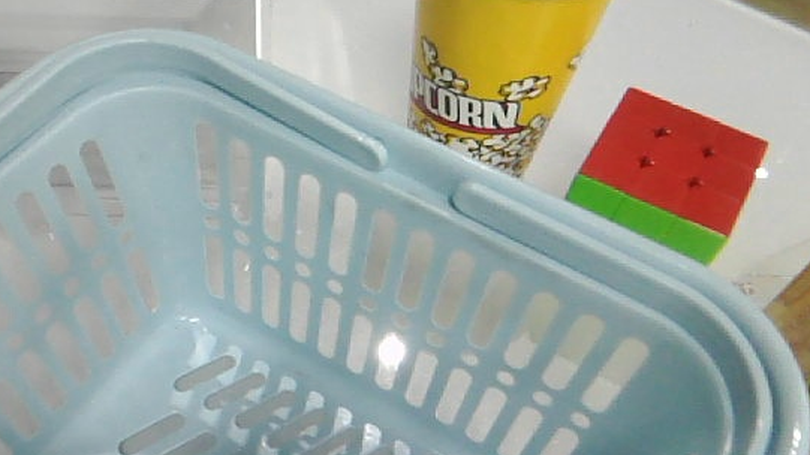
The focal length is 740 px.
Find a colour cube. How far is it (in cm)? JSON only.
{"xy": [667, 171], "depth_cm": 42.2}
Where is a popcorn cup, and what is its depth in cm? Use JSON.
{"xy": [497, 47], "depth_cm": 39.5}
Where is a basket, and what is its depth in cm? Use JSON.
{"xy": [168, 259], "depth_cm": 40.5}
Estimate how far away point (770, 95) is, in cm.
60.3
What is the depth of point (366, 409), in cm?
42.3
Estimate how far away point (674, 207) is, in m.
0.409
